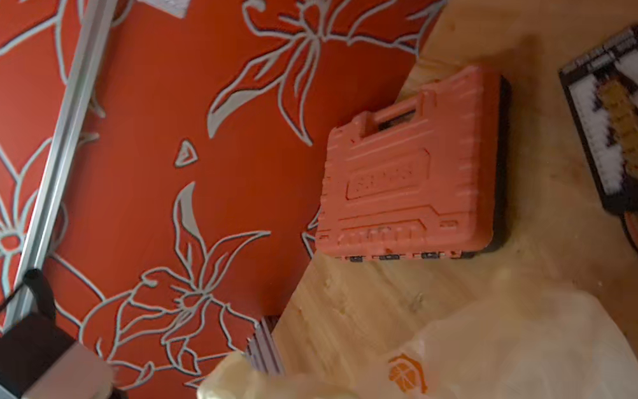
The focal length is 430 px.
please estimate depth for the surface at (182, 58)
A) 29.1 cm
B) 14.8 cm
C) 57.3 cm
C
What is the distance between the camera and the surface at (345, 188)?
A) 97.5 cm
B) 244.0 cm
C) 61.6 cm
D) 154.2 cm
C
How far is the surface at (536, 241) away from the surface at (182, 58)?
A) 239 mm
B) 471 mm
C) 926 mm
B
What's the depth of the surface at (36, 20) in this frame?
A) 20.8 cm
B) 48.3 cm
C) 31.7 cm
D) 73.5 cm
B
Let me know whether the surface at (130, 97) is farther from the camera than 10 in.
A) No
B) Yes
B
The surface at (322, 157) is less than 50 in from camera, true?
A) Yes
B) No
A
